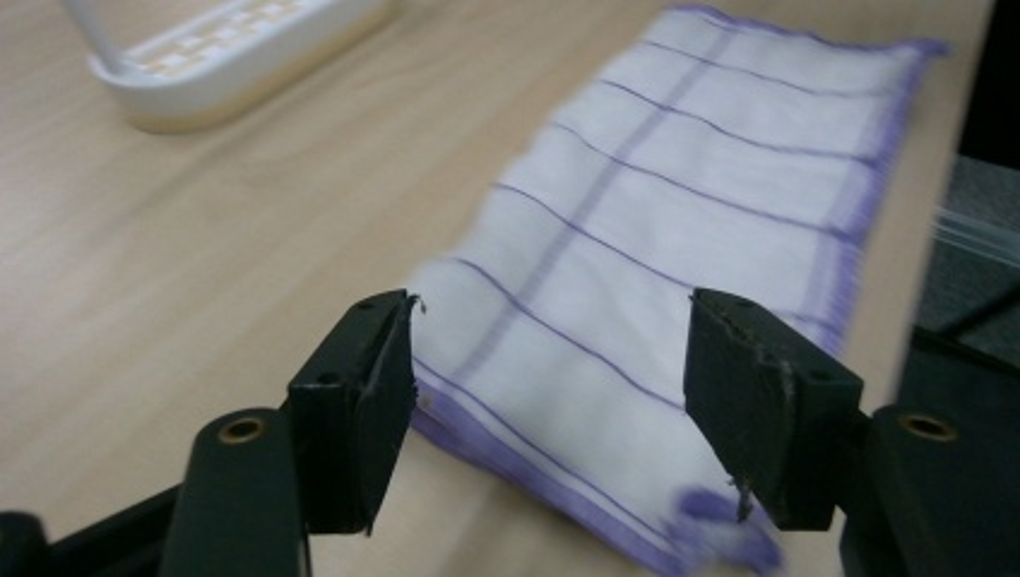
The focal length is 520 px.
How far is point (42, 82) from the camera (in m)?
0.264
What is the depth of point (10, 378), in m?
0.166
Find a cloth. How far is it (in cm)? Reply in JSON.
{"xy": [698, 176], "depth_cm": 23.0}
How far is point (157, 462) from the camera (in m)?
0.152
